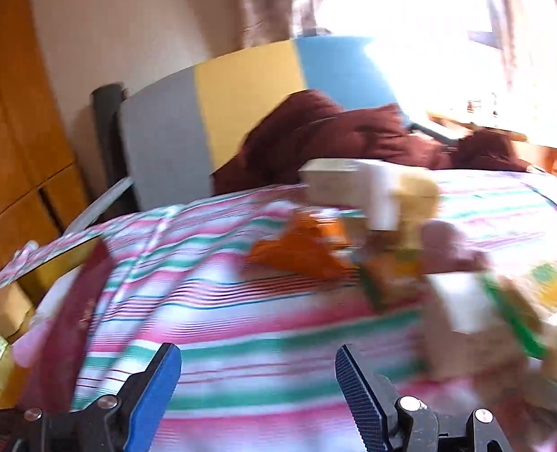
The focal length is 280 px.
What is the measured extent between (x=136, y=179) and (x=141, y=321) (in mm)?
955

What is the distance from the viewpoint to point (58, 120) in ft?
3.57

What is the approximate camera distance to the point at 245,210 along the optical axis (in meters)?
0.41

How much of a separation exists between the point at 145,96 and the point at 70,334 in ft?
3.42

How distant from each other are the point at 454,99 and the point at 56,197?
6.327ft

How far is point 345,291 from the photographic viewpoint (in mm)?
233

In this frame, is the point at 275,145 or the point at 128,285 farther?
the point at 275,145

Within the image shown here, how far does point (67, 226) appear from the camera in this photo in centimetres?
109.2

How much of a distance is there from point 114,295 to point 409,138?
1.735 ft

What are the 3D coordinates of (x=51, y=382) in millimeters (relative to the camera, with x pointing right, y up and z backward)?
(-181, -115, -136)

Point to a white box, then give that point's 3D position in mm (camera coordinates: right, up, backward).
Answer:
(343,184), at (86, 56, -355)

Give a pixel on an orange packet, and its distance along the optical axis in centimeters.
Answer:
(295, 250), 25.0 centimeters

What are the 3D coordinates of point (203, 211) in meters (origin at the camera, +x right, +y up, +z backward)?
(-0.121, 0.025, -0.438)

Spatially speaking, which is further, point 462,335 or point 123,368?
point 123,368

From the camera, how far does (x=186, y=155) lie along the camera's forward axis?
0.98 meters

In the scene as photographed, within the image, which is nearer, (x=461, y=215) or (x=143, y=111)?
(x=461, y=215)

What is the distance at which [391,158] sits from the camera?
41.8cm

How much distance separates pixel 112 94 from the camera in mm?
1009

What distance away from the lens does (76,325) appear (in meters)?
0.20
